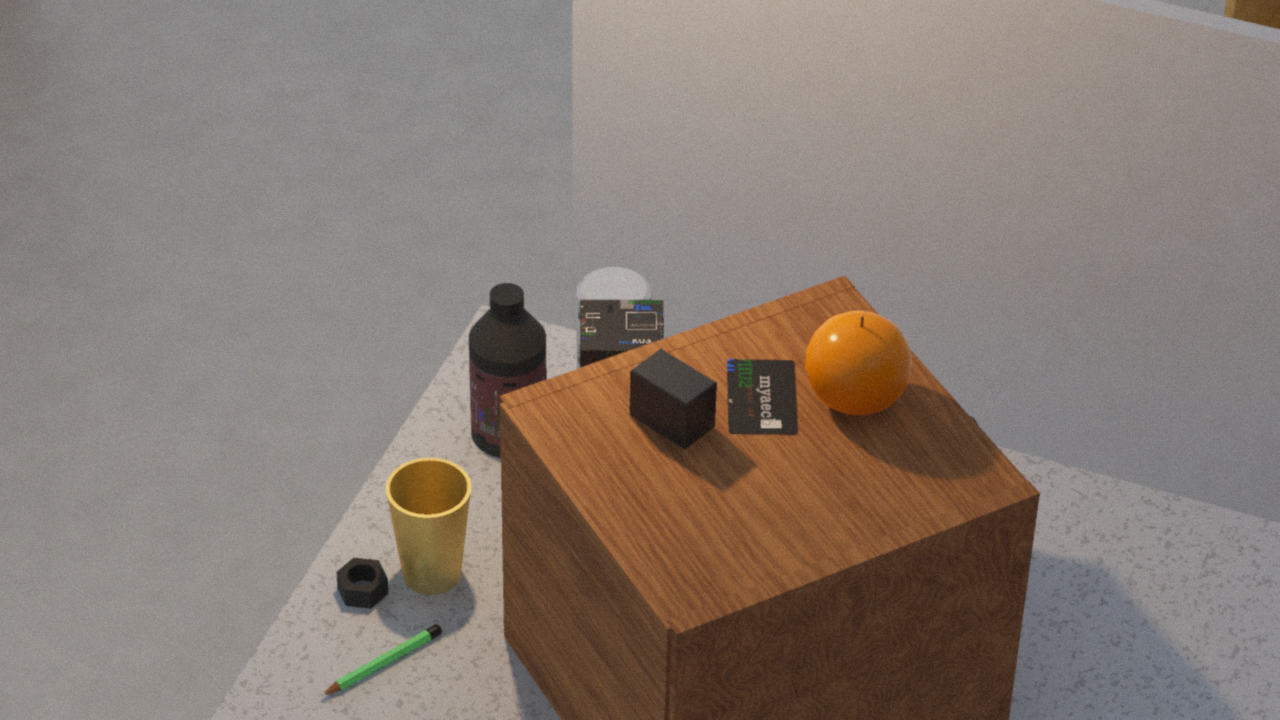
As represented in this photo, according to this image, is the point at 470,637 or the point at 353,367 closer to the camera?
the point at 470,637

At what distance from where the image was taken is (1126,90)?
290.5 centimetres

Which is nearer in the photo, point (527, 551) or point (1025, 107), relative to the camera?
point (527, 551)

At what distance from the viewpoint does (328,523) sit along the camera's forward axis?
12.313 feet

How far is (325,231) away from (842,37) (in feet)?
4.290

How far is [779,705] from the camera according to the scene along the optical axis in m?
2.467

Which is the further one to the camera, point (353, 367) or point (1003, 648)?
point (353, 367)

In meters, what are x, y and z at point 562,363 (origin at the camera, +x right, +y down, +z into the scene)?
(-0.071, 0.003, 2.963)

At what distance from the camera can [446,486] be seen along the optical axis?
2.729 metres

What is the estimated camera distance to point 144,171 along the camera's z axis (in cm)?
423.1

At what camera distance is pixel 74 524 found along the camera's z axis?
3.745m

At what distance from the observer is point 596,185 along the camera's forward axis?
3.219 m

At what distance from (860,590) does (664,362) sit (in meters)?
0.236

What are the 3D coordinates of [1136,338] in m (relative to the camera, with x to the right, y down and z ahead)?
(0.475, -0.021, 3.084)

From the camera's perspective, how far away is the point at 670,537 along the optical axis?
2423 millimetres

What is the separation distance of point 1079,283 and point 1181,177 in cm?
17.3

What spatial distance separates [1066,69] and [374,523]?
2.445ft
